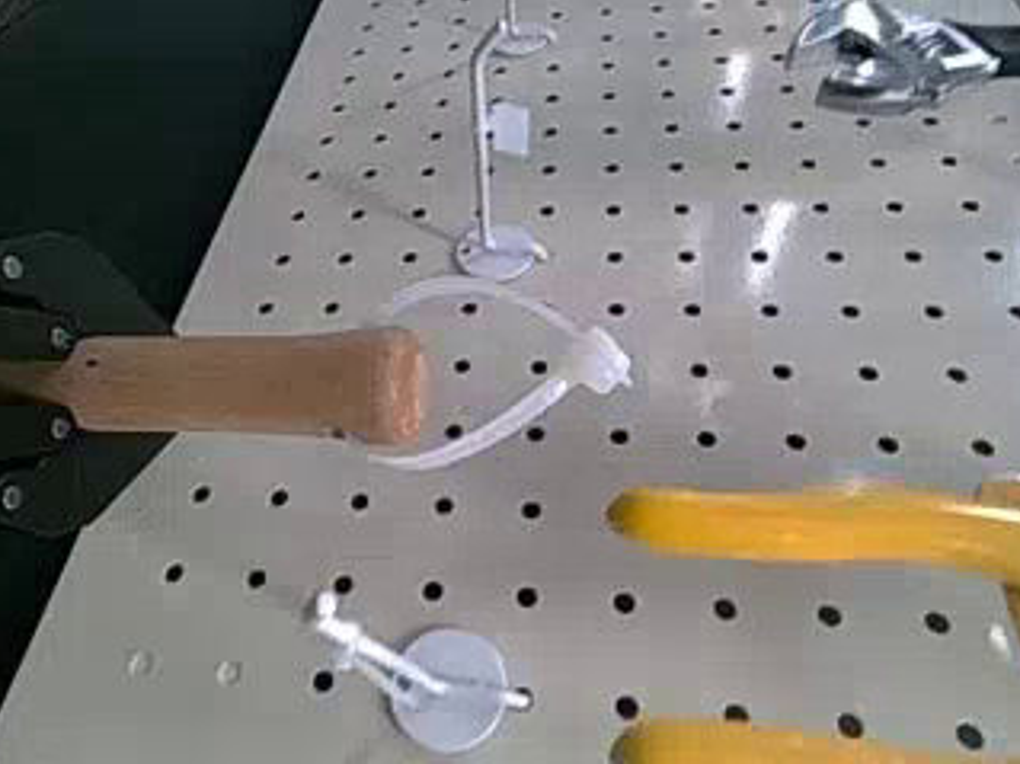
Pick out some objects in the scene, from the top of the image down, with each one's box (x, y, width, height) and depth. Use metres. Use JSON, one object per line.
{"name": "white metal hook", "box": [454, 19, 96, 262], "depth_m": 0.292}
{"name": "white metal hook", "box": [310, 591, 221, 119], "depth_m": 0.197}

